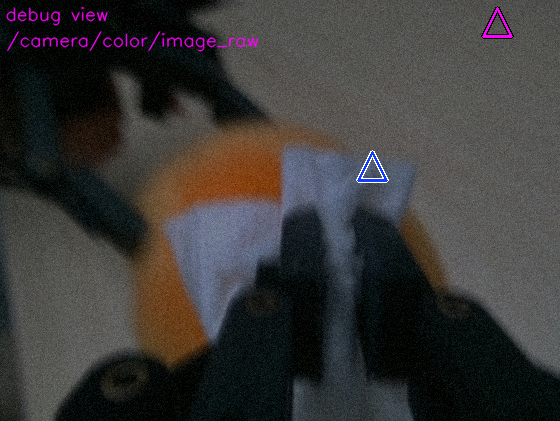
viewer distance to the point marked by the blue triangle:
12 centimetres
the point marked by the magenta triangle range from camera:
39 centimetres
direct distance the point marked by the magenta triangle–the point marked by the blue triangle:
37 centimetres
